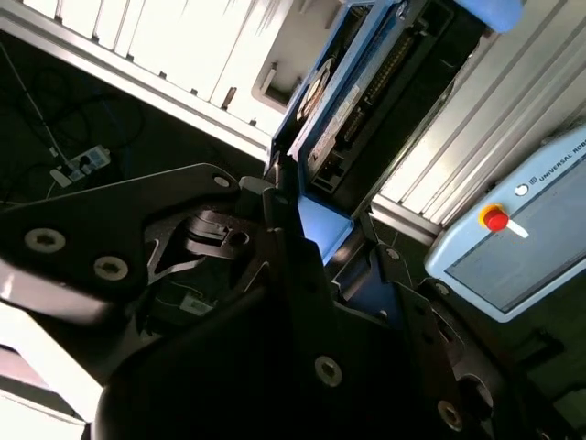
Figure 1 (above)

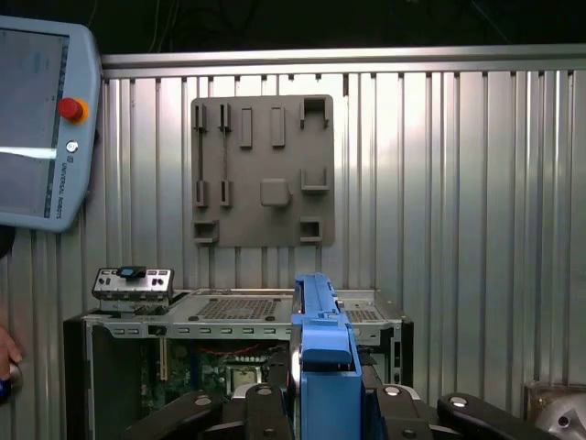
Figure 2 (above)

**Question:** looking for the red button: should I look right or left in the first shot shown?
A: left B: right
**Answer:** B

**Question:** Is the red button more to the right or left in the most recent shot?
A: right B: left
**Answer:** B

